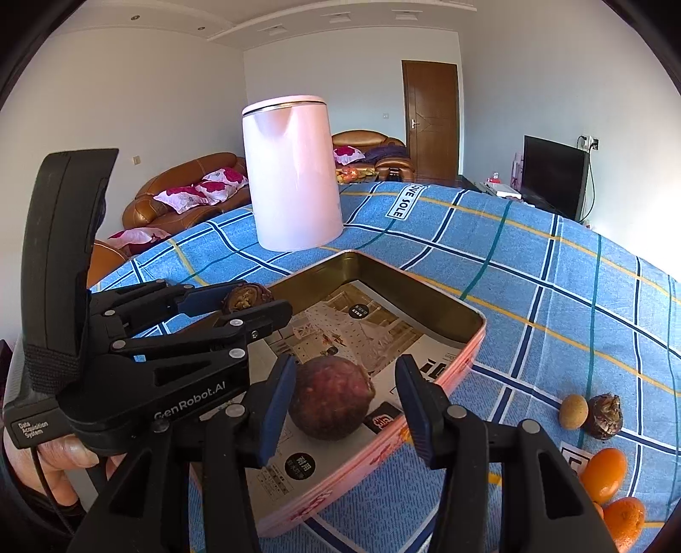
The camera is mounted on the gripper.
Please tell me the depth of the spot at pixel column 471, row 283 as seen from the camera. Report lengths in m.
~0.265 m

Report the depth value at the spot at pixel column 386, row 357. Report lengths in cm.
~19.9 cm

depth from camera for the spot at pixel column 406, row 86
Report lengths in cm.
~302.9 cm

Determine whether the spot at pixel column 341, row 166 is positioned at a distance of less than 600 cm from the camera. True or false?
True

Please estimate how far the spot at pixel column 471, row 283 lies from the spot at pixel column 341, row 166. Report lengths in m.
~3.163 m

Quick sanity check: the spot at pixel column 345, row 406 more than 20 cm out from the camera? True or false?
False

